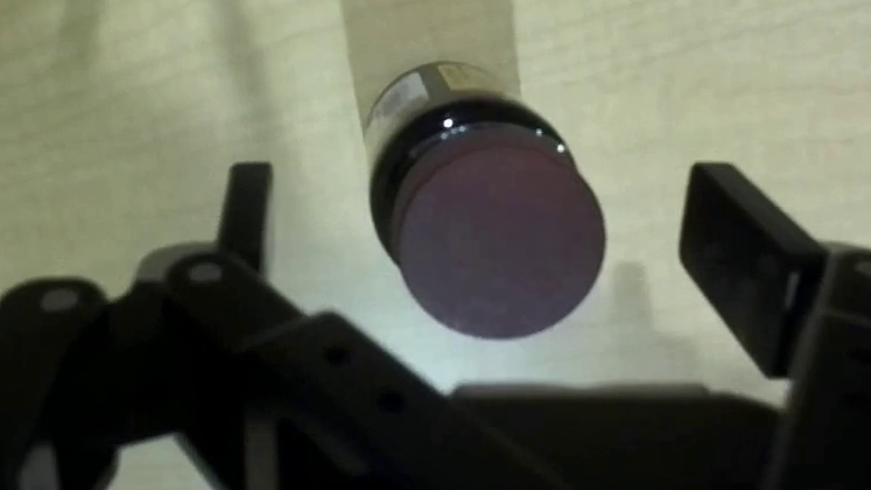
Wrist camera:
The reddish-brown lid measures 3.8 cm across.
